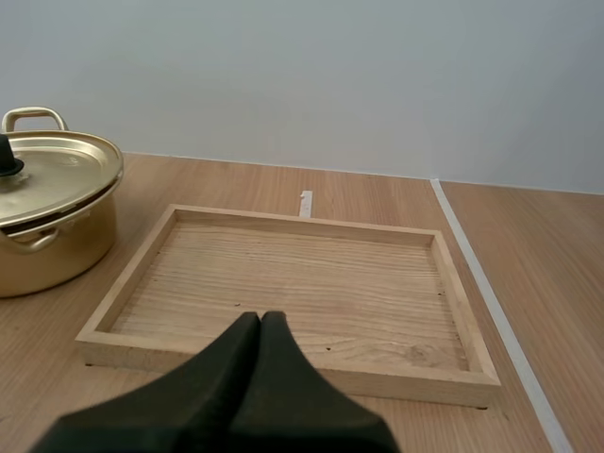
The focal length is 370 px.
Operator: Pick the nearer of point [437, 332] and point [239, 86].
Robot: Point [437, 332]
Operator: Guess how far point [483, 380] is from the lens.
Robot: 221 millimetres
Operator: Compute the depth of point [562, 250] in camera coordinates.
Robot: 375 millimetres
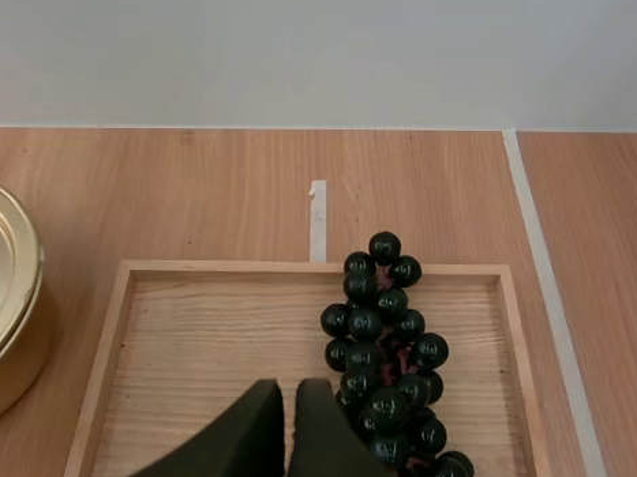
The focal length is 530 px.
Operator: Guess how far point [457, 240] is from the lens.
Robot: 393 millimetres
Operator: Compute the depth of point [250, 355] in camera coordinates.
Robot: 338 millimetres
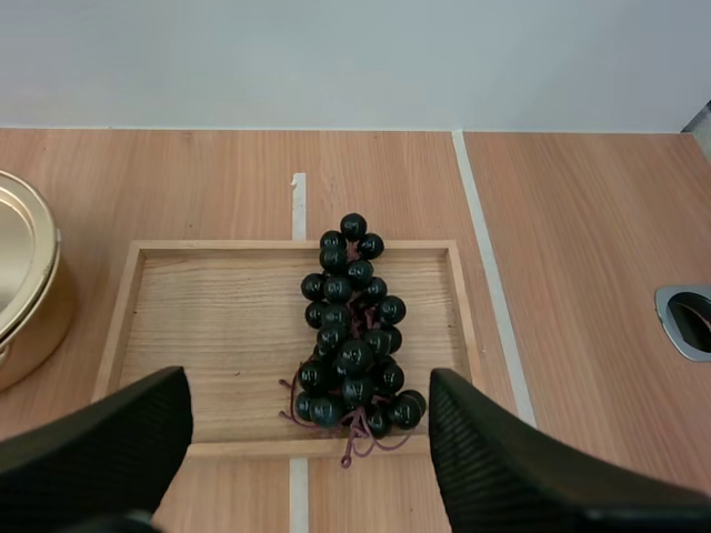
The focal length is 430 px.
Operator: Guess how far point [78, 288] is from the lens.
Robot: 342 millimetres
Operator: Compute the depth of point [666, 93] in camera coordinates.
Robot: 433 millimetres
